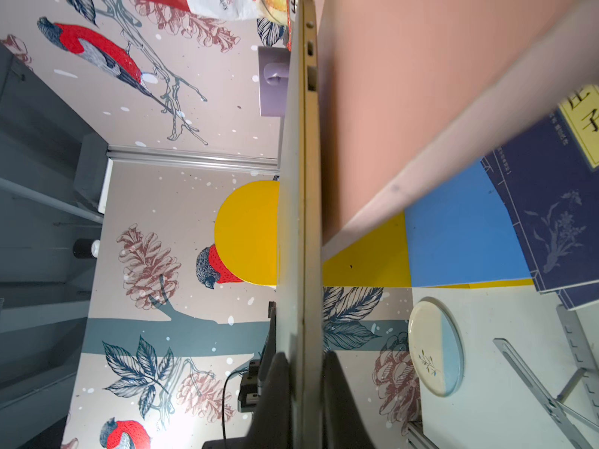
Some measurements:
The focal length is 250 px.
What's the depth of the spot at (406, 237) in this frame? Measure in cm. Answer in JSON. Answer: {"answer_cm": 53.7}
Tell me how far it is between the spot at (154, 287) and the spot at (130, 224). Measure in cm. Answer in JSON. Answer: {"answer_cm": 19.0}
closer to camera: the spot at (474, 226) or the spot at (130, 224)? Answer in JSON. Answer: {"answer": "spot at (474, 226)"}
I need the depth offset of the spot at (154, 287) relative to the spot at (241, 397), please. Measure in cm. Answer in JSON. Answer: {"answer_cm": 42.6}
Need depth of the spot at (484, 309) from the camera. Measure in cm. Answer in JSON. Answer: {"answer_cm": 50.2}
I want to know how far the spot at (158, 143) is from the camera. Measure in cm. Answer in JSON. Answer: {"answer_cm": 75.2}
